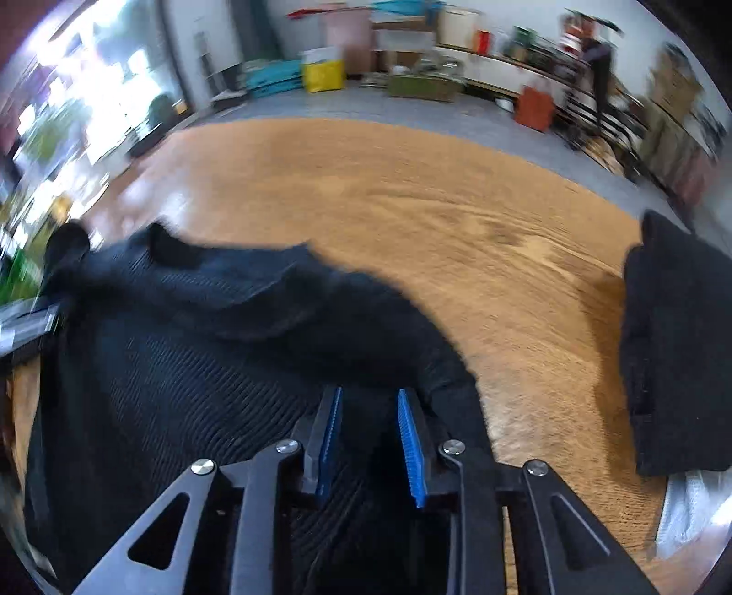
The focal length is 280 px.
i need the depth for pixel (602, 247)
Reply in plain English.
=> In camera coordinates, pixel (602, 247) has a depth of 15.4 centimeters.
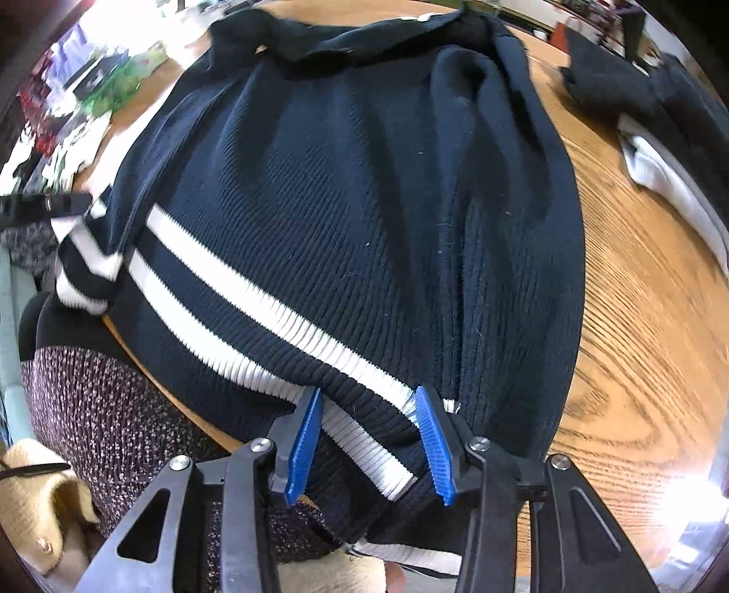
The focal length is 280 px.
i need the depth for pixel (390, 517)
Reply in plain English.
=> In camera coordinates, pixel (390, 517) has a depth of 10.5 centimeters.
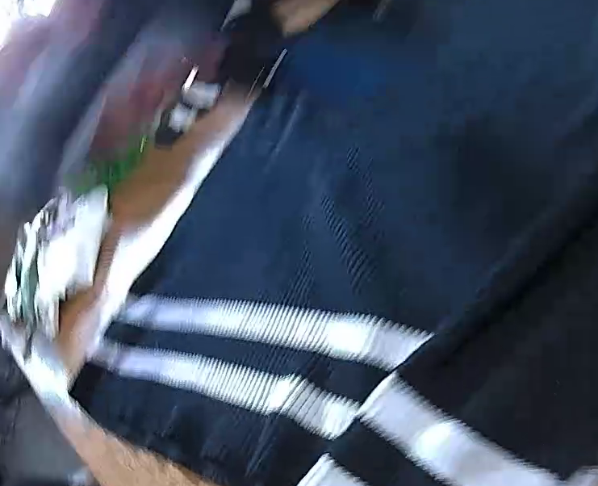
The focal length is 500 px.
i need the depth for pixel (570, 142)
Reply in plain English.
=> In camera coordinates, pixel (570, 142) has a depth of 19.3 centimeters.
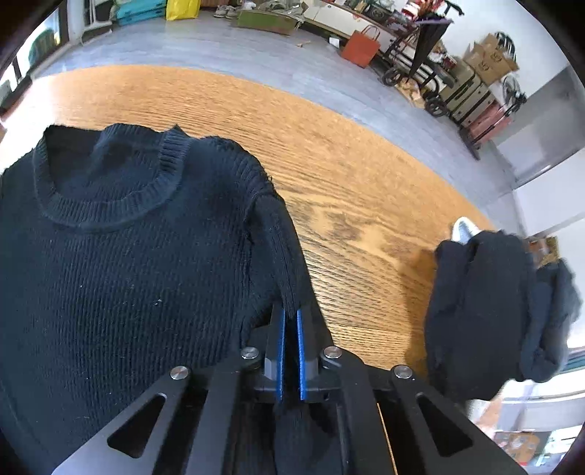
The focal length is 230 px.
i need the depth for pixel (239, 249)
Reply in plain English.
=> In camera coordinates, pixel (239, 249) has a depth of 12.9 centimeters.
